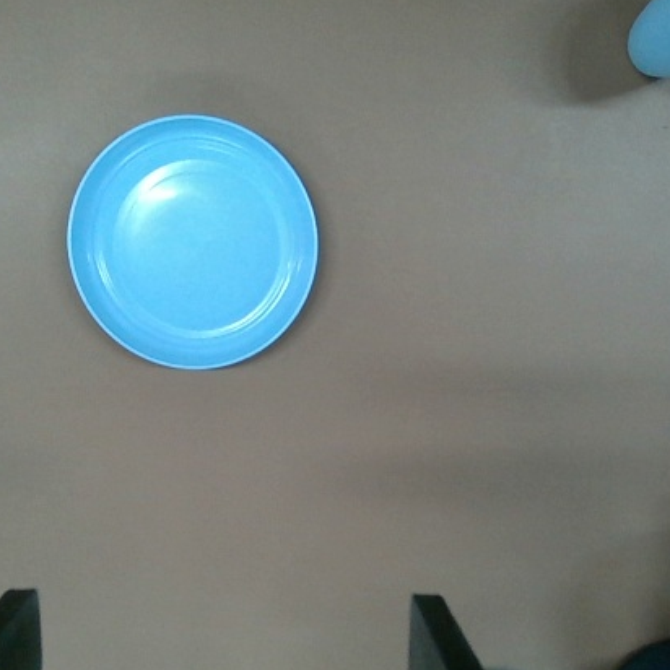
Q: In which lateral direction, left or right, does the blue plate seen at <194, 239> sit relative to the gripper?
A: Left.
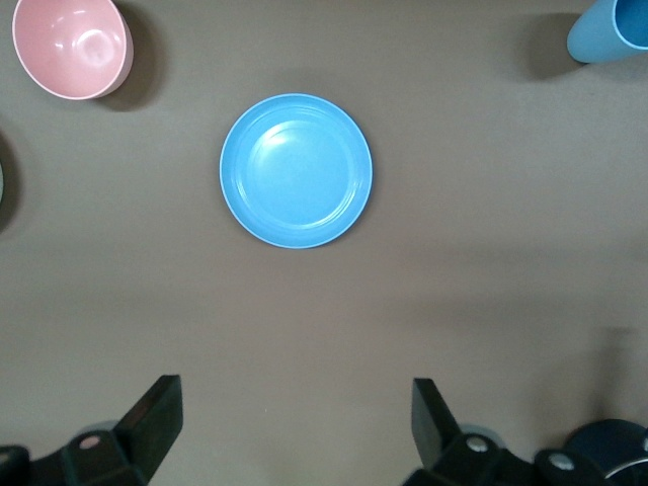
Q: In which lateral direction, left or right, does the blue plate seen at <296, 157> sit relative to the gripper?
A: Left.
